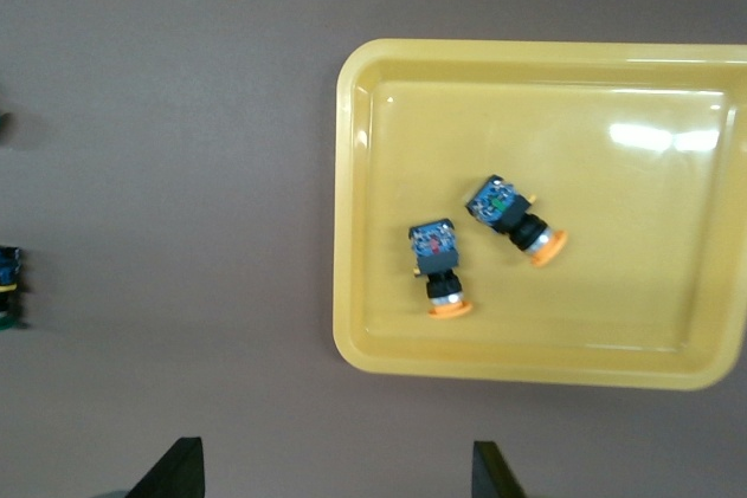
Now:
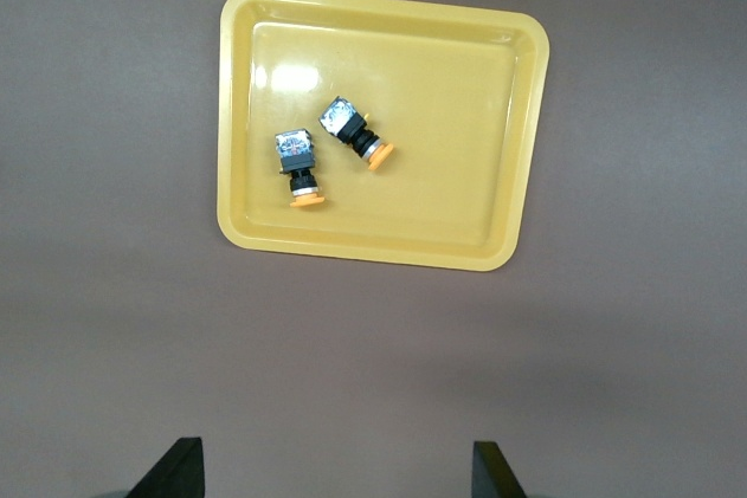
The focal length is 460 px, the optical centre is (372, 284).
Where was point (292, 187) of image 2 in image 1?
[431, 293]
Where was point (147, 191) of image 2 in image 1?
[240, 299]
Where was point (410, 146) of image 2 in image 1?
[582, 229]
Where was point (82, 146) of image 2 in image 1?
[160, 249]
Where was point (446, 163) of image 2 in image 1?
[632, 249]
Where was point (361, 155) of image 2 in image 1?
[523, 248]
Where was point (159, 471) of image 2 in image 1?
on the gripper
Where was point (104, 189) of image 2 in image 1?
[187, 300]
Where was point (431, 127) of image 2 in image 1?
[612, 203]
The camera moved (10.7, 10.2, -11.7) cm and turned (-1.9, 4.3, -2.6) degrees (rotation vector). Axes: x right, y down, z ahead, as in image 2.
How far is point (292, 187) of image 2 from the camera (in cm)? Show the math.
Same point in image 1: (431, 293)
Lens distortion: small
Without the rotation = (431, 293) rotated by (1.9, -4.3, 2.6) degrees = (396, 280)
Disparity in x = 396 - 292 = 104 px
Pixels from centre = 396 - 372 = 24 px
Depth = (focal length * move right - pixels from centre * move ahead) / disparity = (460 * 10.7 - 24 * (-11.7)) / 104 = (4922 - (-280.8)) / 104 = 5202.8 / 104 = 50.0 cm
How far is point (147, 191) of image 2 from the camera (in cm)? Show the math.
Same point in image 1: (240, 299)
Lens distortion: small
Without the rotation = (240, 299) rotated by (1.9, -4.3, 2.6) degrees = (202, 277)
Disparity in y = 277 - 191 = 86 px
Pixels from centre = 277 - 284 = -7 px
Depth = (focal length * move down - pixels from centre * move ahead) / disparity = (460 * 10.2 - (-7) * (-11.7)) / 86 = (4692 - 81.9) / 86 = 4610.1 / 86 = 53.6 cm
